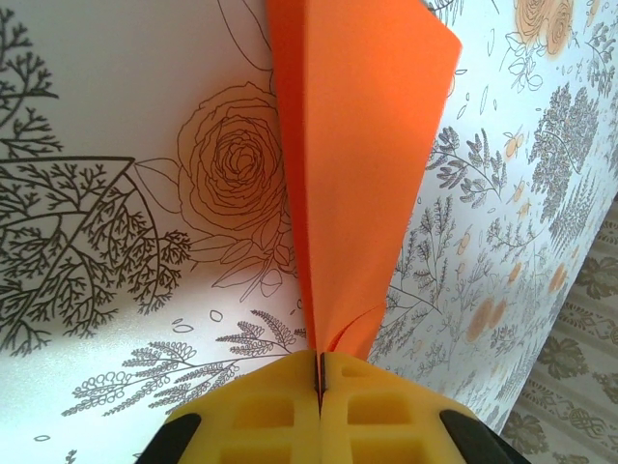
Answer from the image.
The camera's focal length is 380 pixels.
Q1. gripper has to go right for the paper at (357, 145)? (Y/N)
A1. Y

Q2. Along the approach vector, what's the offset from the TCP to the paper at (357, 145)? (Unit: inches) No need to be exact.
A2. 2 inches

